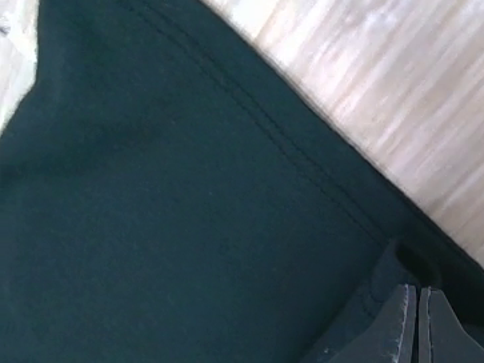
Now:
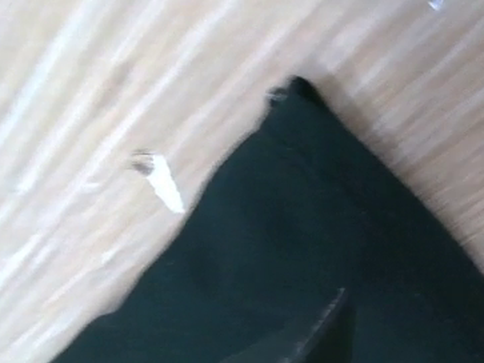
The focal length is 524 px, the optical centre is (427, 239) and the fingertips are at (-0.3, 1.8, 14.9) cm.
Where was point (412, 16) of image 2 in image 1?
out of view
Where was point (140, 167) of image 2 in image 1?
[1, 29]
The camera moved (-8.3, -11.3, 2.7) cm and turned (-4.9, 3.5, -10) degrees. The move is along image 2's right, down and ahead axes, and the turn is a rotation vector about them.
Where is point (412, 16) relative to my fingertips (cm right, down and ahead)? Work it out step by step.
In image 1: out of view, so can't triangulate
Depth ≈ 13.6 cm
Right of the camera = (x − centre x) × depth ÷ focal length = (412 − 427) × 13.6 ÷ 524 = -0.4 cm
Down from the camera = (y − centre y) × depth ÷ focal length = (16 − 239) × 13.6 ÷ 524 = -5.8 cm
Offset = (right, down, depth) − fingertips = (-0.4, -5.8, 13.6) − (-0.3, 1.8, 14.9) = (-0.1, -7.6, -1.3) cm
Would the fingertips close on that exact spot? no
